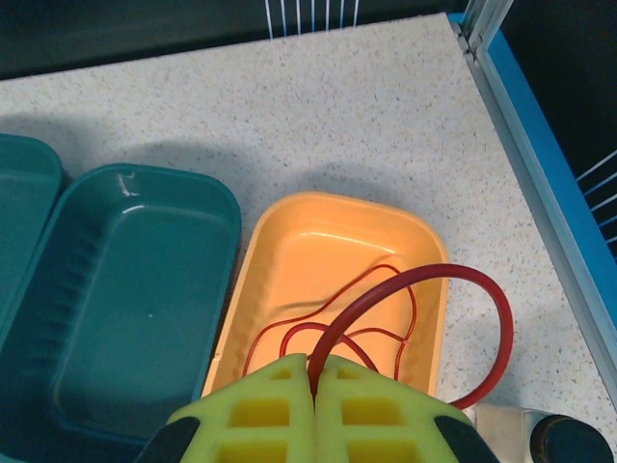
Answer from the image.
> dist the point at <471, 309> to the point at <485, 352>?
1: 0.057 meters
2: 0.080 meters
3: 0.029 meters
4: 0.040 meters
4
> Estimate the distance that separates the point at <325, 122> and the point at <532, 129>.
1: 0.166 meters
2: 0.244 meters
2
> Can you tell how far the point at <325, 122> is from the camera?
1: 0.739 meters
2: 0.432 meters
2
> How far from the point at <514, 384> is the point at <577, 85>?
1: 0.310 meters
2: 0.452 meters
1
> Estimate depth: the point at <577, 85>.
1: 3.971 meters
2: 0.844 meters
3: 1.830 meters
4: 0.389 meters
4
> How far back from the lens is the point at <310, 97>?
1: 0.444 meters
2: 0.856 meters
1
